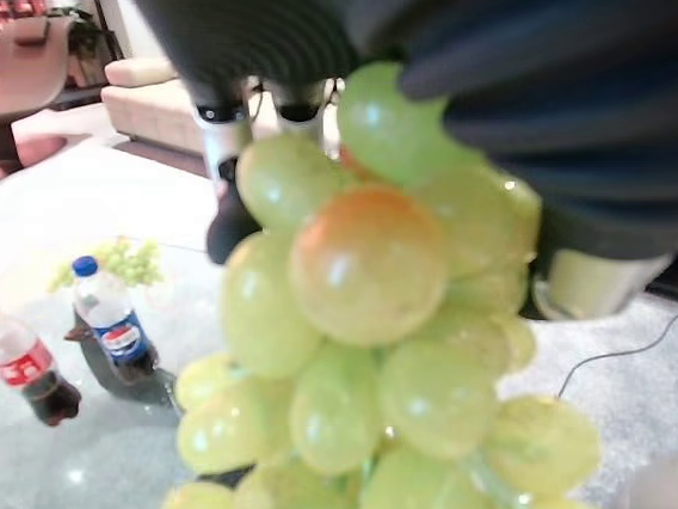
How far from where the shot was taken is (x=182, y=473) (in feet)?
1.54

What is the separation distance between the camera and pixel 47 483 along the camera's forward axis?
457 mm

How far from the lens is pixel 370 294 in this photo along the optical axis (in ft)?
0.20

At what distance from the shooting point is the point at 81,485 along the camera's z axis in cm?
45.6

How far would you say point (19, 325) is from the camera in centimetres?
49.5

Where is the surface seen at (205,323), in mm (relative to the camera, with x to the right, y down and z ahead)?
(-263, 135, 710)

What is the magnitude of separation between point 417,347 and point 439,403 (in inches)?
0.43

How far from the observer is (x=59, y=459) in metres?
0.48

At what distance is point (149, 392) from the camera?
573mm

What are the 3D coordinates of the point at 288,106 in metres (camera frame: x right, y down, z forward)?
(-0.015, -0.043, 0.110)

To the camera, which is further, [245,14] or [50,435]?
[50,435]

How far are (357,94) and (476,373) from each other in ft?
0.20

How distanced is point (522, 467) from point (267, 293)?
0.07m

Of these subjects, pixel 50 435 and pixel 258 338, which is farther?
pixel 50 435

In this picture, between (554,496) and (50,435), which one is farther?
(50,435)

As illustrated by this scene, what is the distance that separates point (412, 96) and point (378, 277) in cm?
3.4

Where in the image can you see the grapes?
(363, 313)

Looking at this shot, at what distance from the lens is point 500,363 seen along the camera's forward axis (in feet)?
0.25
